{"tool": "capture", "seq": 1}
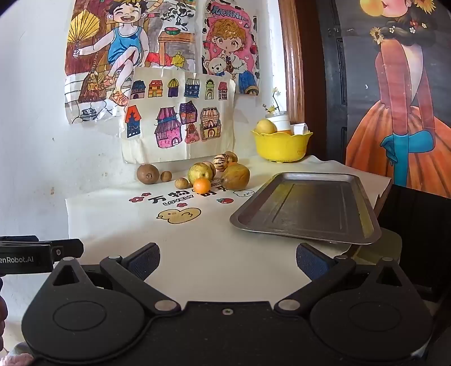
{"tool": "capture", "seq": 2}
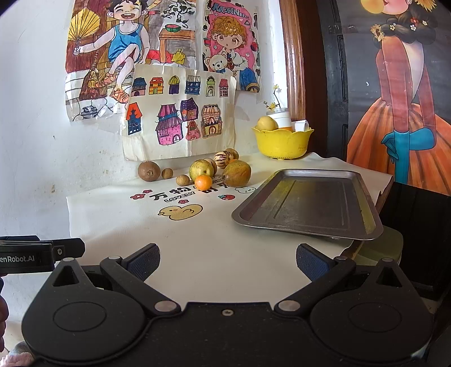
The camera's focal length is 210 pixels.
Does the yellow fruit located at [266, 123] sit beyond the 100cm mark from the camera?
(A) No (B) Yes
A
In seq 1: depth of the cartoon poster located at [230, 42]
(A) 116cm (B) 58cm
B
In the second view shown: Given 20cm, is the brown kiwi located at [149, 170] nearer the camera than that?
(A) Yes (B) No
B
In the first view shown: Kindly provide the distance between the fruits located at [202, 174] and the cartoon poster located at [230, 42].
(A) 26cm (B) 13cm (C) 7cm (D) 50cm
D
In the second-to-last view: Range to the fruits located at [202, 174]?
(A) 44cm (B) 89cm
A
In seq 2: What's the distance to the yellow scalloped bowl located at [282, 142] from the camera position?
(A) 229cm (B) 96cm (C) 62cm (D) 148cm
C
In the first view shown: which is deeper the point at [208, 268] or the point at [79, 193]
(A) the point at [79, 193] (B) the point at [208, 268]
A
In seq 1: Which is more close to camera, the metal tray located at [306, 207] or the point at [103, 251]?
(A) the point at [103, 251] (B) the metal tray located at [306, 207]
A
